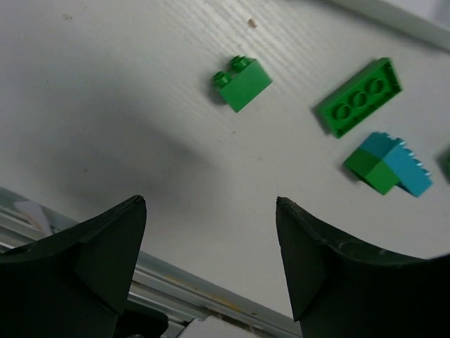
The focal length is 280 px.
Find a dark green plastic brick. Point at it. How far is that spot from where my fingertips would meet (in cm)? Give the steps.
Where the fingertips would meet: at (209, 202), depth ~ 14.9 cm
Dark green plastic brick: at (375, 84), depth ~ 22.2 cm
Forward = object depth - fingertip depth = 22.2 - 14.9 = 7.3 cm
Right of the fingertips ~ 13.2 cm
Down from the fingertips ~ -8.7 cm
Distance = sqrt(forward**2 + right**2 + down**2) = sqrt(7.3**2 + 13.2**2 + (-8.7)**2) = 17.4 cm
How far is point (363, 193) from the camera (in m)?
0.275
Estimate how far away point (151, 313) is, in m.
0.287
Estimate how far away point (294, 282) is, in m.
0.110
